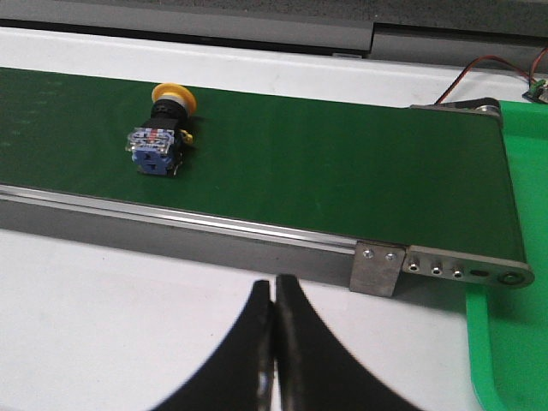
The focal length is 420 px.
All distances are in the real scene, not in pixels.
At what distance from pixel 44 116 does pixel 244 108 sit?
0.182 meters

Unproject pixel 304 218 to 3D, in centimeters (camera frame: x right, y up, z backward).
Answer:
(2.0, -1.6, -30.2)

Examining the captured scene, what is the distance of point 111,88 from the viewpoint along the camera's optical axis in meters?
0.402

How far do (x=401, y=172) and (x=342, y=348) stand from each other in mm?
260

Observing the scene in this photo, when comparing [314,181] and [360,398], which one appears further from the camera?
[314,181]

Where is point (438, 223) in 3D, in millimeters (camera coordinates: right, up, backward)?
(112, -18, -292)

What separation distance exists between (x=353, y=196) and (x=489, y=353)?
13.7 cm

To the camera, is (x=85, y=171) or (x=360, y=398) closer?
(x=360, y=398)

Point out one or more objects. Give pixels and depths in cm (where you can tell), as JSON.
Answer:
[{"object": "bright green tray", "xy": [522, 213]}, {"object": "white counter", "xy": [112, 308], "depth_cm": 34.5}]

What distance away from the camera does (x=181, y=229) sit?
0.326 metres

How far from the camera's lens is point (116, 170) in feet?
1.113

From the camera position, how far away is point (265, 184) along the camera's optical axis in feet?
1.058

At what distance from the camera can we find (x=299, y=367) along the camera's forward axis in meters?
0.072

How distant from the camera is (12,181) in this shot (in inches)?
13.28

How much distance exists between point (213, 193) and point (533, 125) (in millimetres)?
313

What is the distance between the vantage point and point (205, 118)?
36.9cm

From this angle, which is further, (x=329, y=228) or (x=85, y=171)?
(x=85, y=171)

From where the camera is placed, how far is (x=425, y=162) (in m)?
0.326
